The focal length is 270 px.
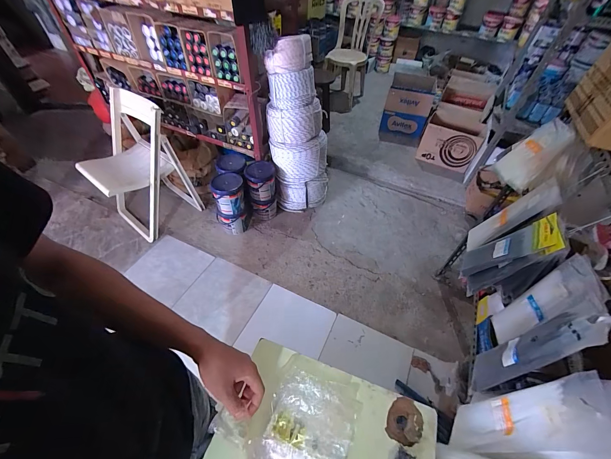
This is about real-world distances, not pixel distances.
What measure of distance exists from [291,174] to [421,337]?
3.804 feet

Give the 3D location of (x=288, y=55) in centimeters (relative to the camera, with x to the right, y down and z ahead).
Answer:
(-8.0, -84.1, 130.2)

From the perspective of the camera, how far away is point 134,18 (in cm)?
149.8

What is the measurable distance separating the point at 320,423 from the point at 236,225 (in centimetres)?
136.8

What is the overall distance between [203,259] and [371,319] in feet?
3.40

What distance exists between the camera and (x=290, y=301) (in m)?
1.47

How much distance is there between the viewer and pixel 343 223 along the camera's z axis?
1.87 metres

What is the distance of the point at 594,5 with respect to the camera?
1.27 m

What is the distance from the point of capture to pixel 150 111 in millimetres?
1471

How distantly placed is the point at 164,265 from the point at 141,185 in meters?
0.48

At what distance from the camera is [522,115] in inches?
67.44

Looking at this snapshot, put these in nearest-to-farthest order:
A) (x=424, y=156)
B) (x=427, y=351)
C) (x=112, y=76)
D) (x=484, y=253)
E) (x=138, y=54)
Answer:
1. (x=484, y=253)
2. (x=427, y=351)
3. (x=138, y=54)
4. (x=112, y=76)
5. (x=424, y=156)

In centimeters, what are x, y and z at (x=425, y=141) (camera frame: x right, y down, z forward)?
(99.7, -72.9, 224.0)

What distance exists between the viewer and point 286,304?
146.2 cm

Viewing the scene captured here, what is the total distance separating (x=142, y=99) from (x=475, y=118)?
255.6 cm

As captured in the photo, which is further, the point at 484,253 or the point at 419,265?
the point at 419,265

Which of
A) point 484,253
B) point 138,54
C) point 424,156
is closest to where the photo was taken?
point 484,253

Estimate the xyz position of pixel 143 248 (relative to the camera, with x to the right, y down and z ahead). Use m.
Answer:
(-1.011, 0.119, 1.682)

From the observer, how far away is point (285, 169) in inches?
66.94

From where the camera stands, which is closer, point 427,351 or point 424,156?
point 427,351

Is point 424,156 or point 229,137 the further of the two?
point 424,156

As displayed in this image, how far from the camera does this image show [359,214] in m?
1.94

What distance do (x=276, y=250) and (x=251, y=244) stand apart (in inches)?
6.65
